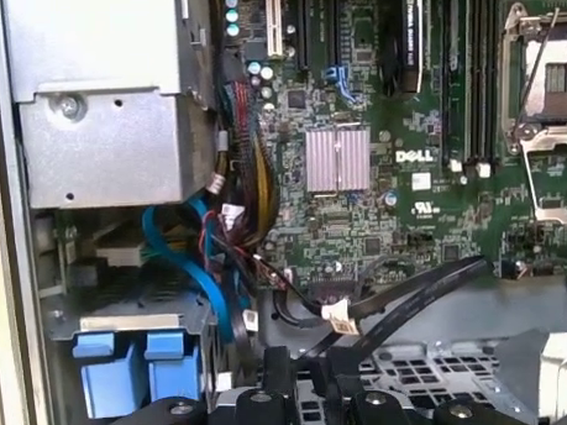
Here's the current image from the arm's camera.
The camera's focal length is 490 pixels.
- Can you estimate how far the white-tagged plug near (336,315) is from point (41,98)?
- Around 15.9 centimeters, point to point.
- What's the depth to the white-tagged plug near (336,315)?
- Approximately 23.3 centimeters.
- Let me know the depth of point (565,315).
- Maybe 38.2 centimeters.
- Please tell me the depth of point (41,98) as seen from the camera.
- Looks like 18.8 centimeters.
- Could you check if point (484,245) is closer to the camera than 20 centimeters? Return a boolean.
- false
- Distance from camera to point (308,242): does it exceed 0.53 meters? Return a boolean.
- false
